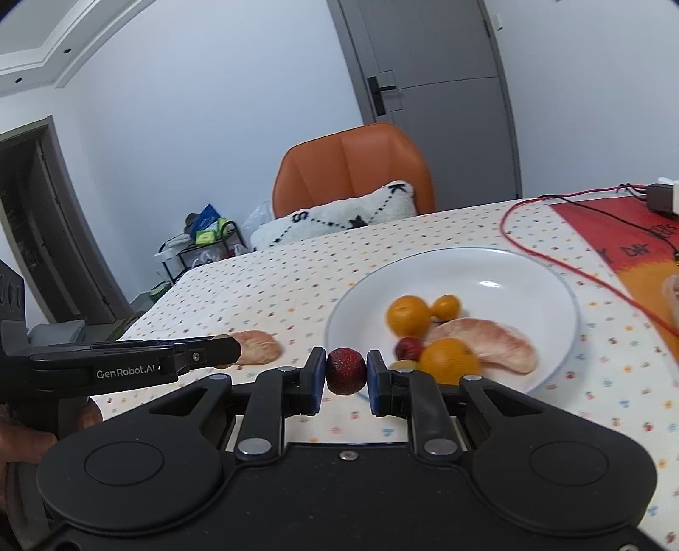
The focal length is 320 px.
Q: need distance point 303,32 to point 554,246
I need it in metres.
A: 1.83 m
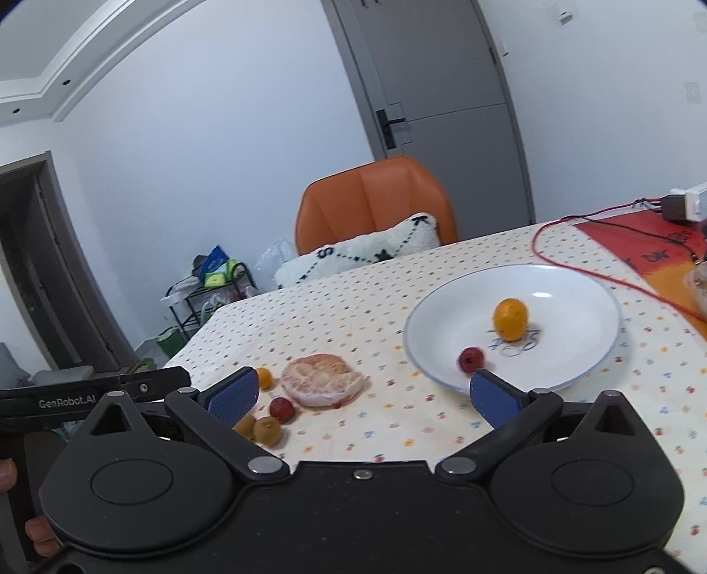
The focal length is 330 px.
Q: need distance point 160,229 to point 124,356
I need it in metres.
A: 1.24 m
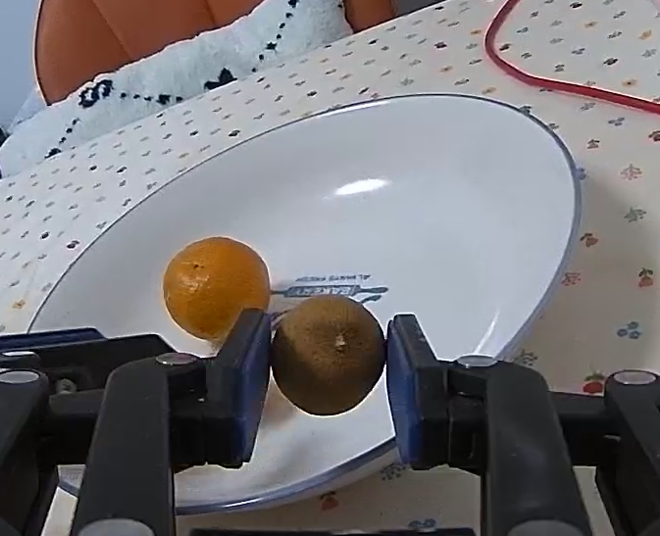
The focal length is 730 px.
Q: need distance point 106,79 to point 540,77
I need it in metres.
A: 0.65 m
